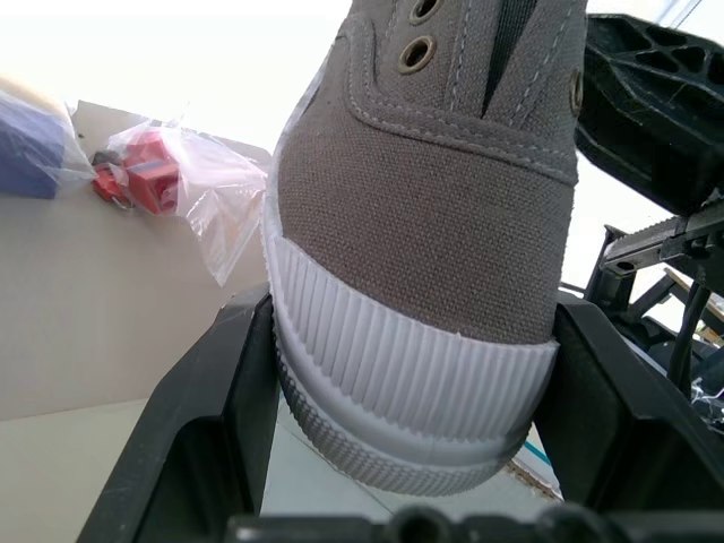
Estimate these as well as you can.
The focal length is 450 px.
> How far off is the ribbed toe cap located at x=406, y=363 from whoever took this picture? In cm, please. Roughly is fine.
7
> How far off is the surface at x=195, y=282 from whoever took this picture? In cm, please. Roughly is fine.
37
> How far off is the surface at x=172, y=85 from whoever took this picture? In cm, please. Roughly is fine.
63
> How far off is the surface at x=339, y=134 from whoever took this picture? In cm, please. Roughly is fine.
8
